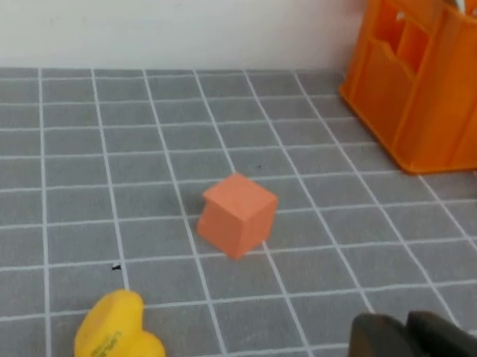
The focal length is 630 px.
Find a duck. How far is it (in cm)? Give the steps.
Position in the image: (111, 340)
Edges: (84, 319), (165, 353)
Size in pixels = sqrt((165 - 84)**2 + (353 - 319)**2) = 88 px
Real size ~ 4.7 cm
Distance = focal length * real size / size in pixels = 630 * 4.7 / 88 = 33.6 cm
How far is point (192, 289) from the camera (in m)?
0.40
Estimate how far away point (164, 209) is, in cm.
45.7
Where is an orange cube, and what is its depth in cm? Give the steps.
Position in the image: (238, 213)
Edges: (215, 246), (255, 184)
Size in pixels = sqrt((255 - 215)**2 + (246 - 184)**2) = 74 px
Real size ~ 5.0 cm
Distance = focal length * real size / size in pixels = 630 * 5.0 / 74 = 42.6 cm
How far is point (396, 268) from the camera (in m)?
0.43
